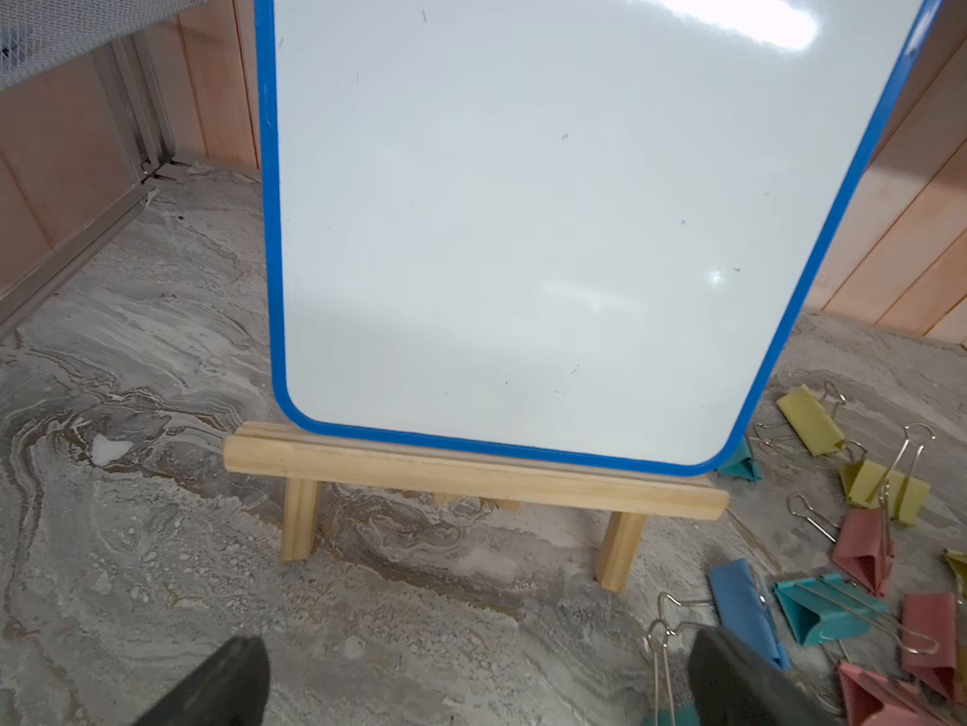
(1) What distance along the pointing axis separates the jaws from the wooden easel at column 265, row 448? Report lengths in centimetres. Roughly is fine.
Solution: 9 cm
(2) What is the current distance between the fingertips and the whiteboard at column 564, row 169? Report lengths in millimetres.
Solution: 141 mm
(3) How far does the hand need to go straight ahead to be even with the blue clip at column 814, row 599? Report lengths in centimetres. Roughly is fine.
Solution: 13 cm
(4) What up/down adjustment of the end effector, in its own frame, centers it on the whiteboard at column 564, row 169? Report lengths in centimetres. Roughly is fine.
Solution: up 8 cm
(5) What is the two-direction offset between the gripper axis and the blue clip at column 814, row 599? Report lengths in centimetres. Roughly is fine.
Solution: right 20 cm, then down 14 cm
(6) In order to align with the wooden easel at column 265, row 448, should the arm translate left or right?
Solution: left
